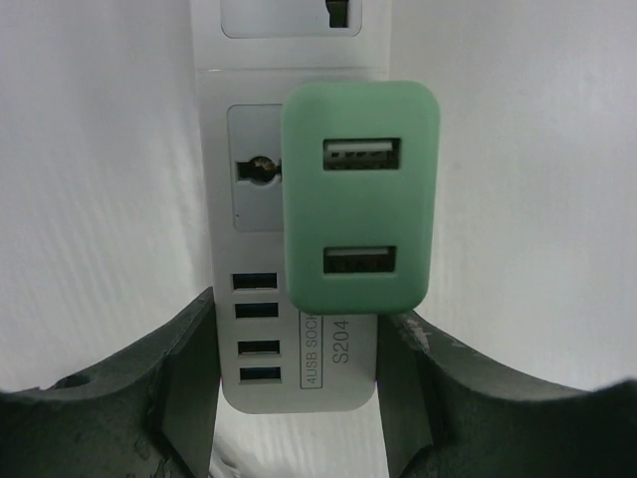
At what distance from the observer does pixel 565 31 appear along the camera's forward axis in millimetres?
147

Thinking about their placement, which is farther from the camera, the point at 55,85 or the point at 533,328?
the point at 533,328

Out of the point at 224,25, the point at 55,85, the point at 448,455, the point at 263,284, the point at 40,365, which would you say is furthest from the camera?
the point at 40,365

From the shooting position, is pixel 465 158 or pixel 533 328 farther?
pixel 533 328

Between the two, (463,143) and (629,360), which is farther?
(629,360)

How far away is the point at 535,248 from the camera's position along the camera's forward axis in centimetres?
17.2

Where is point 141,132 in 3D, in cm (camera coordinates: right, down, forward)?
(-6.1, -3.7, 14.7)

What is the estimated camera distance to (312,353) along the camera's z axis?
4.97 inches

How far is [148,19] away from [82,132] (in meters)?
0.045

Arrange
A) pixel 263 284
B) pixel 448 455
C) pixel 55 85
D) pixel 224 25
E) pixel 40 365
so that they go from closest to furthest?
1. pixel 448 455
2. pixel 224 25
3. pixel 263 284
4. pixel 55 85
5. pixel 40 365

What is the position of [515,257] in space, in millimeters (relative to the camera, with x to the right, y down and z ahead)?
(78, 7, 173)

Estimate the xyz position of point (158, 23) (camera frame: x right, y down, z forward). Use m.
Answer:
(-0.052, -0.070, 0.137)

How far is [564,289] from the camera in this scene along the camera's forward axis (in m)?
0.179

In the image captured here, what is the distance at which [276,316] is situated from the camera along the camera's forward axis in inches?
4.79

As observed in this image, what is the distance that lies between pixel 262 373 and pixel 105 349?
0.276ft

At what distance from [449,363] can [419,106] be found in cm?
4.8

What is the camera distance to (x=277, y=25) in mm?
94

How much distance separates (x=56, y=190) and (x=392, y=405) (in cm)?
13.5

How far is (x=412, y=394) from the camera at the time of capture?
93 millimetres

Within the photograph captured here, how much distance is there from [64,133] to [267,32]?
0.303 ft

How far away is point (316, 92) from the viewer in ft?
0.254

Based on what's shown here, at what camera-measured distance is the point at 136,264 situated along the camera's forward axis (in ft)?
0.533

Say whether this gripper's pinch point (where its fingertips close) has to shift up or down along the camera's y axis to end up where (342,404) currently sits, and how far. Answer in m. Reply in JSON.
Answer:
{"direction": "down", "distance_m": 0.032}

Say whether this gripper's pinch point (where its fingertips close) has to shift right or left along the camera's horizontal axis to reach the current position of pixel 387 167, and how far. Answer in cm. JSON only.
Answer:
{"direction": "right", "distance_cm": 2.0}

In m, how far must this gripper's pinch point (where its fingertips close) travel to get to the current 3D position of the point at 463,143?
0.080

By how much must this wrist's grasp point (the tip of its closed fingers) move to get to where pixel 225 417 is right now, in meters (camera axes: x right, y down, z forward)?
(-0.035, 0.060, 0.039)

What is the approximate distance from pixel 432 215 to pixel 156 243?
0.111 m
